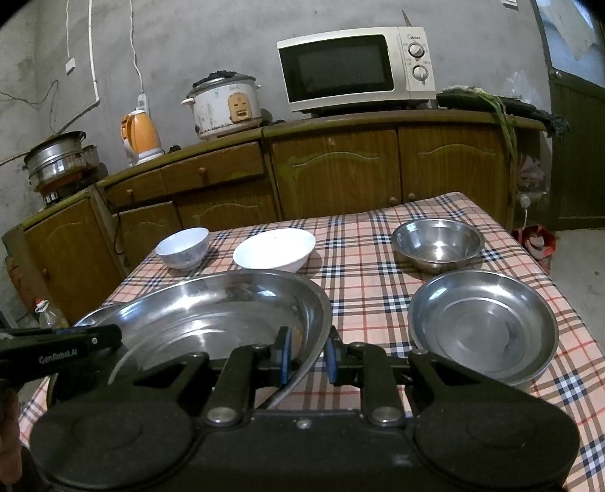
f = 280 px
Could you estimate how much farther the spot at (183, 172) is from the camera than the spot at (248, 319)? No need to be exact.
=> The spot at (183, 172) is 63 centimeters farther back.
Find the depth of the spot at (137, 186). No need to be exact.
=> Approximately 90 centimeters.
Camera-wise, the spot at (227, 263) or the spot at (221, 150), which is closer?
=> It looks like the spot at (227, 263) is nearer.
At what distance from the camera does the spot at (378, 311) appear? No need to be exact.
=> Its depth is about 39 centimeters.
depth from camera for the spot at (294, 398)
No need to be exact.
=> Roughly 29 centimeters from the viewpoint.
Determine the distance from the spot at (221, 150) to the spot at (294, 398). No need to be exact.
=> Around 74 centimeters, point to point.
